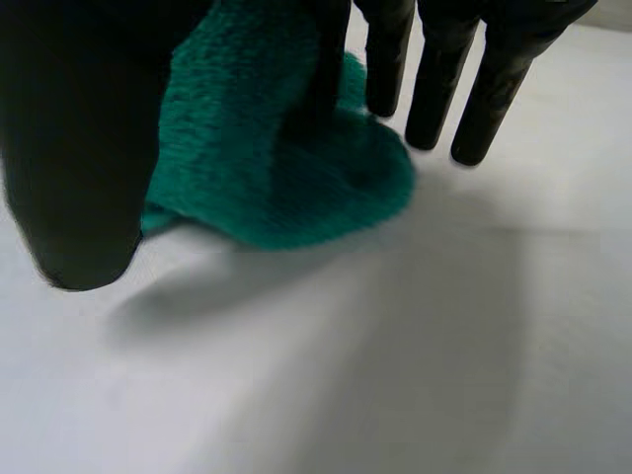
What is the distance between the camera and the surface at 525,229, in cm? 15.4
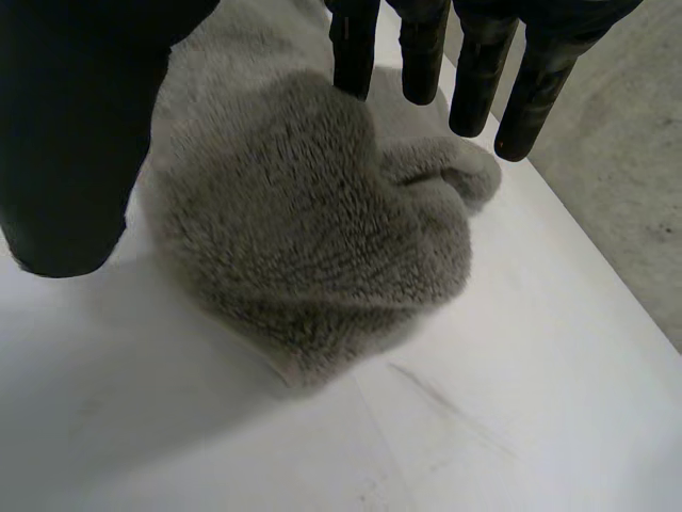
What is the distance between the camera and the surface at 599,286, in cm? 46.3
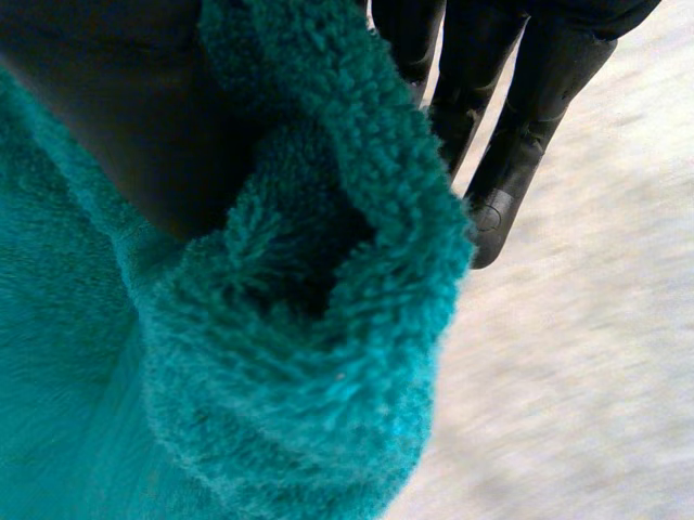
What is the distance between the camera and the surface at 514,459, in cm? 46.7
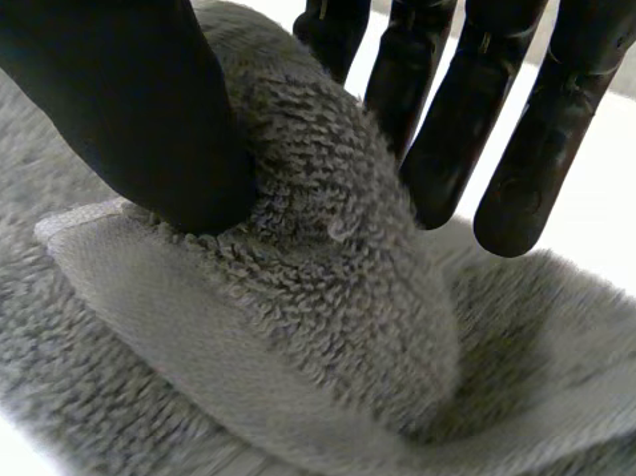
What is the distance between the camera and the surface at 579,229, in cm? 24.4
